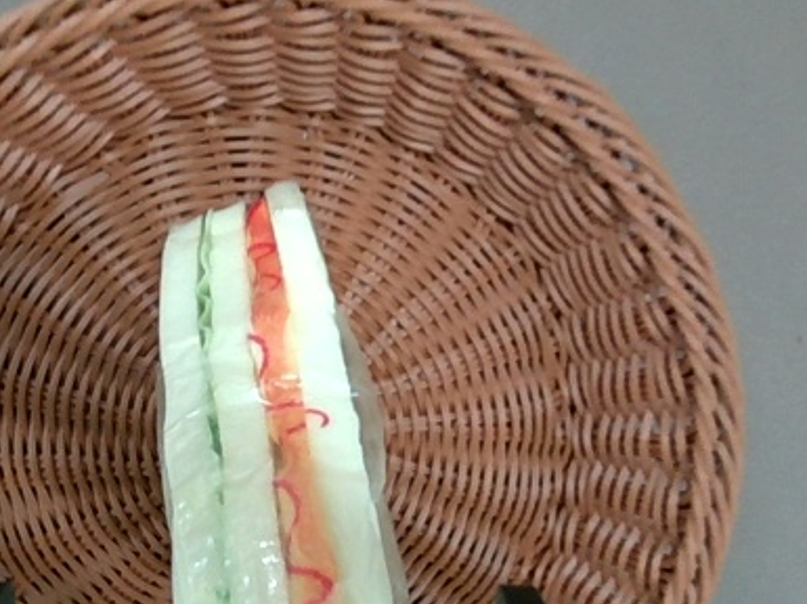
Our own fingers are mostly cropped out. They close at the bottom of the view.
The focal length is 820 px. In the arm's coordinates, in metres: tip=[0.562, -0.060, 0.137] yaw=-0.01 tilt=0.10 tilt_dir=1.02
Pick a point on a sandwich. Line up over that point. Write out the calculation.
Sandwich: at (271, 475)
Spot straight below the gripper: (263, 570)
Gap right in the picture ~ 0.002 m
Gap up in the picture ~ 0.017 m
Picture right, in the arm's axes = (cos(yaw), sin(yaw)) = (cos(-0.01), sin(-0.01)) = (1.000, -0.010)
Picture up, in the arm's axes = (-sin(yaw), cos(yaw)) = (0.010, 1.000)
Move = gap right * picture right + gap up * picture up = 0.002 * (1.000, -0.010) + 0.017 * (0.010, 1.000) = (0.002, 0.017) m
New position = tip + move = (0.562, -0.060) + (0.002, 0.017) = (0.564, -0.043) m
Length of the move = sqrt(0.002**2 + 0.017**2) = 0.017 m
Lined up to begin with (within 0.02 m)? 0.017 < 0.02, so yes
